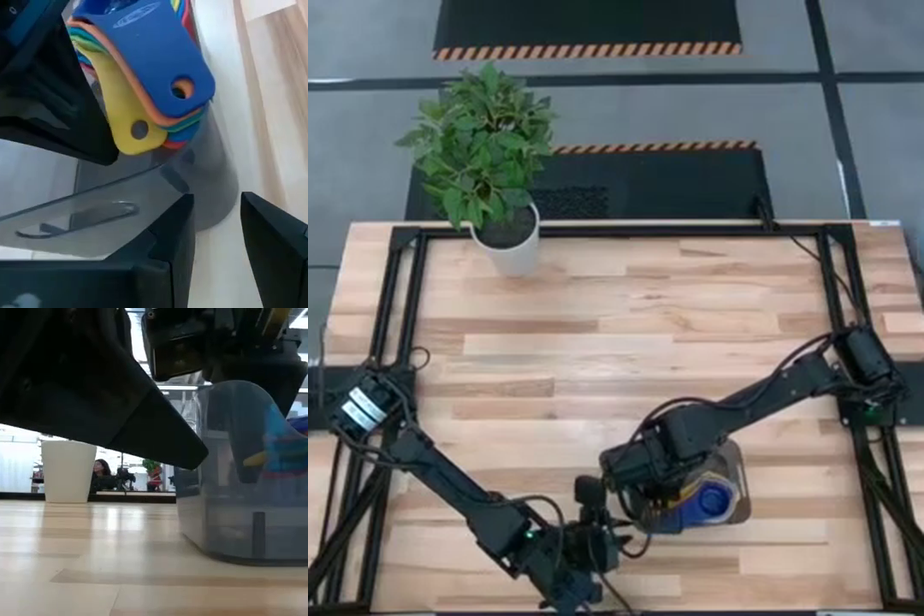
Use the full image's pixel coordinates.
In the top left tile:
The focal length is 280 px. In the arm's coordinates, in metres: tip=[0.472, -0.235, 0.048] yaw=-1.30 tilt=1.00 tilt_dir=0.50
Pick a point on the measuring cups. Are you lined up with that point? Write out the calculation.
Measuring cups: at (145, 51)
Where the gripper would land if lowered straight down: (240, 243)
Gap right in the picture ≈ -0.021 m
Gap up in the picture ≈ 0.064 m
Picture right, in the arm's axes = (cos(yaw), sin(yaw)) = (cos(-1.30), sin(-1.30)) = (0.267, -0.964)
Picture up, in the arm's axes = (-sin(yaw), cos(yaw)) = (0.964, 0.267)
Move = gap right × picture right + gap up × picture up = -0.021 × (0.267, -0.964) + 0.064 × (0.964, 0.267) = (0.056, 0.037) m
New position = tip + move = (0.472, -0.235) + (0.056, 0.037) = (0.528, -0.198) m
Length of the move = √(0.056² + 0.037²) = 0.067 m
Lined up (within 0.02 m)? 0.067 ≥ 0.02, so no
